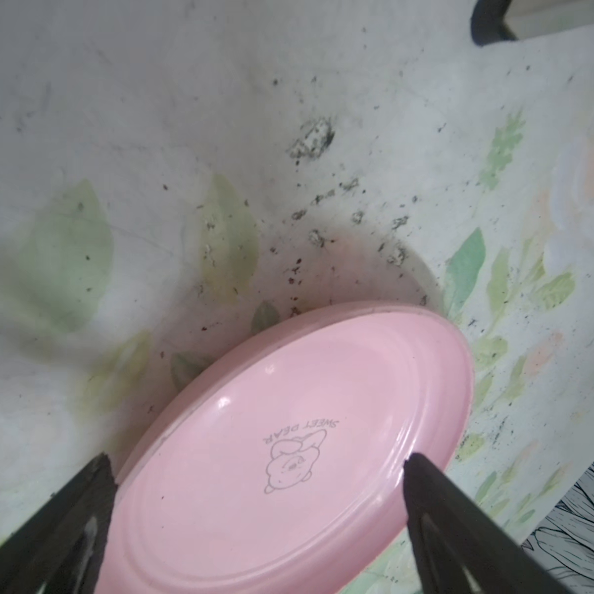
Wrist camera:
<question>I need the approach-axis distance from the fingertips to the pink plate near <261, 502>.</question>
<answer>4.3 cm</answer>
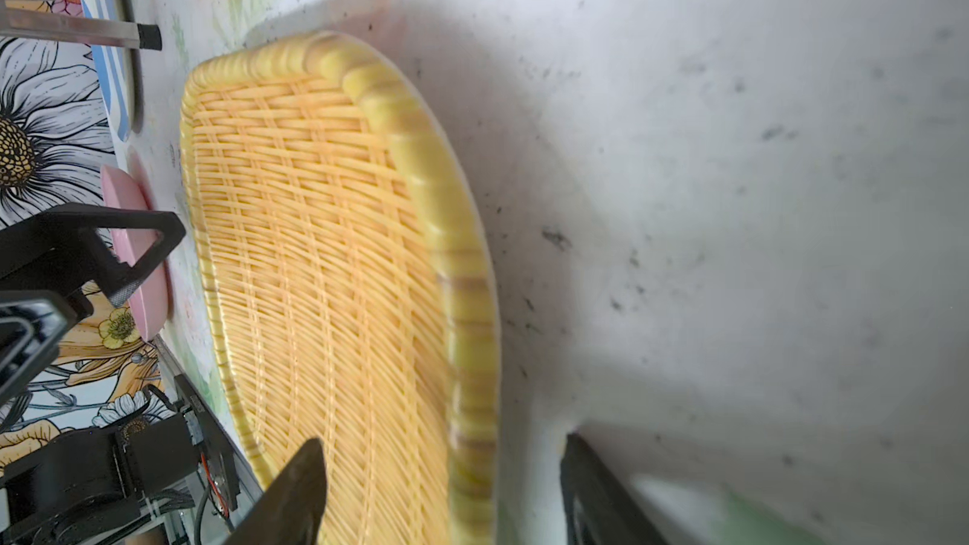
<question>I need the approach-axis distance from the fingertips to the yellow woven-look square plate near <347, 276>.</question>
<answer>4.9 cm</answer>
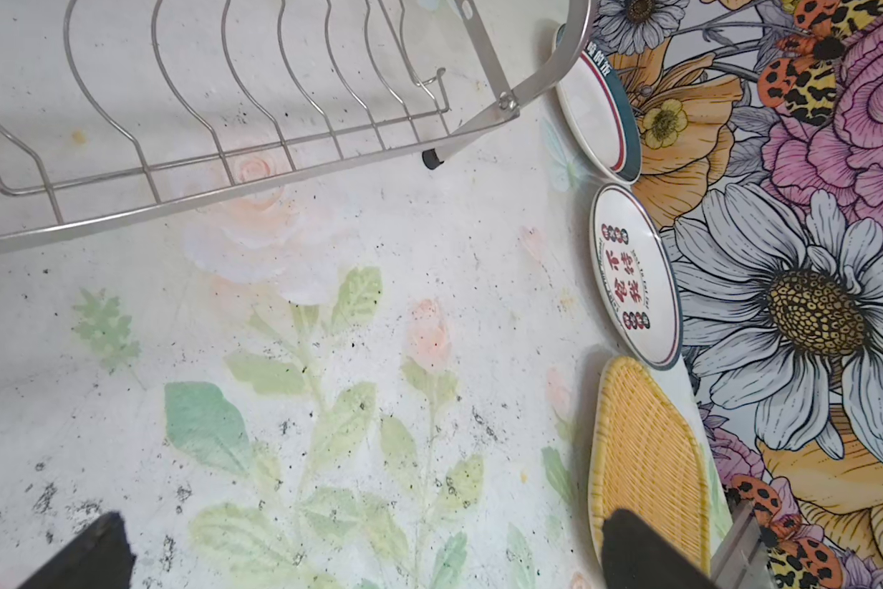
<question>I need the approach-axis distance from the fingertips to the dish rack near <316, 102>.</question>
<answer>27.1 cm</answer>
